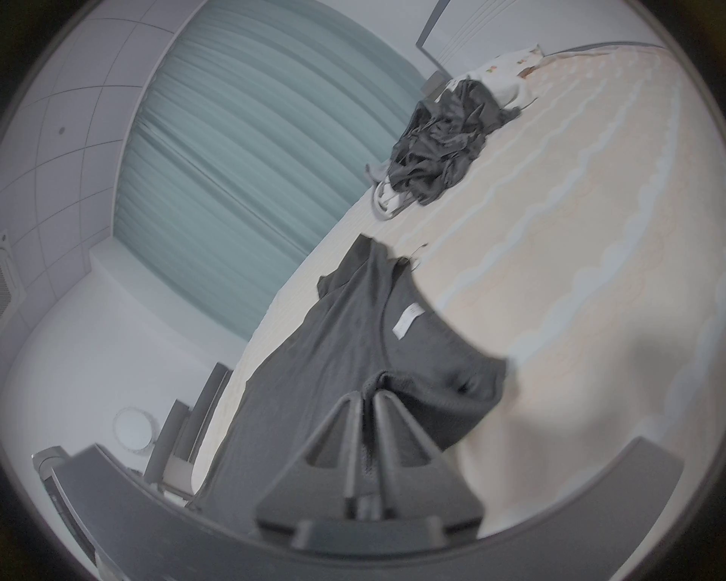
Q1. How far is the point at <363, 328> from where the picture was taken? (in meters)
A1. About 0.219 m

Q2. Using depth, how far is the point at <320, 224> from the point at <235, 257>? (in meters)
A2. About 0.944 m

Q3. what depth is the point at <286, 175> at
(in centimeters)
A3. About 136.1 cm

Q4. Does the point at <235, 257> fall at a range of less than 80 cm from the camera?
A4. No

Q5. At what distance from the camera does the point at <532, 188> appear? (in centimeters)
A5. About 13.8 cm

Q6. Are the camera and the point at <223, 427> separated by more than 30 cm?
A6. Yes

